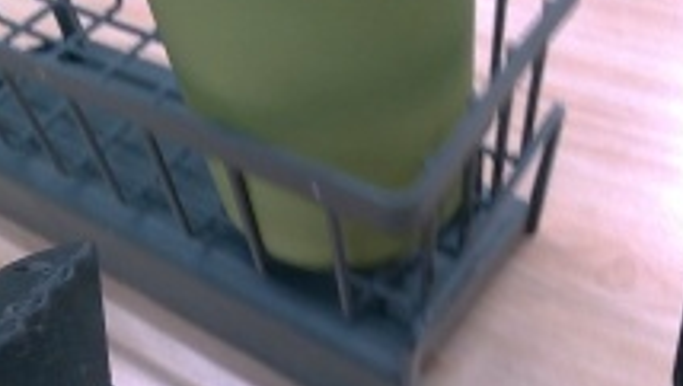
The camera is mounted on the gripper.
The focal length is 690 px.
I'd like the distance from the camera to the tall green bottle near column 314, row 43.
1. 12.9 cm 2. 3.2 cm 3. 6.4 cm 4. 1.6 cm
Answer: 1
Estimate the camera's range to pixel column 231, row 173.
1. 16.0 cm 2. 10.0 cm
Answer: 1
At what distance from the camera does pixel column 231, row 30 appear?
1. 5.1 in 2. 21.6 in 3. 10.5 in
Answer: 1
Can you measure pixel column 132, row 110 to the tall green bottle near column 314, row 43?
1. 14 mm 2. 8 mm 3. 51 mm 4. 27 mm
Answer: 3
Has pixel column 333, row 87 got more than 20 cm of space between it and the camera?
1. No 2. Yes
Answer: 1
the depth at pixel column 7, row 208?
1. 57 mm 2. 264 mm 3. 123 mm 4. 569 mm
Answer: 2
